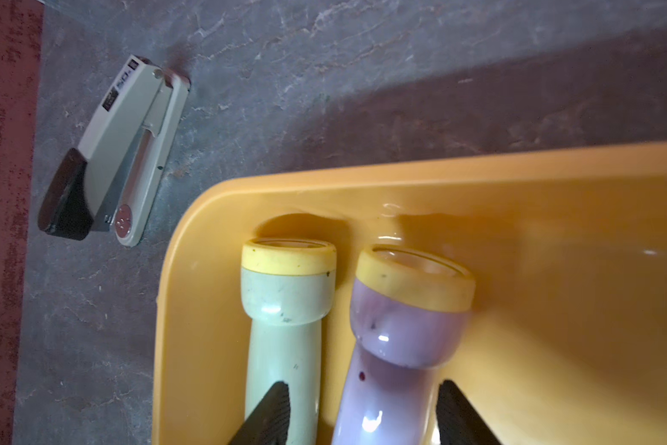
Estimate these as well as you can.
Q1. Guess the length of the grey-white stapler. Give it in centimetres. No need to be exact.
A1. 14

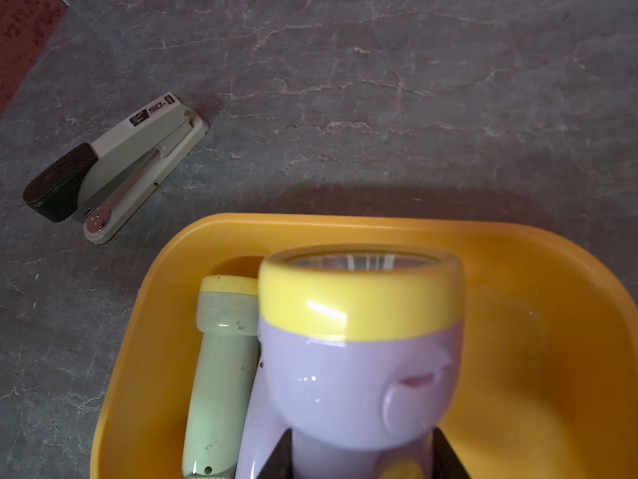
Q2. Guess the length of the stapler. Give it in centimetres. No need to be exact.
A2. 14

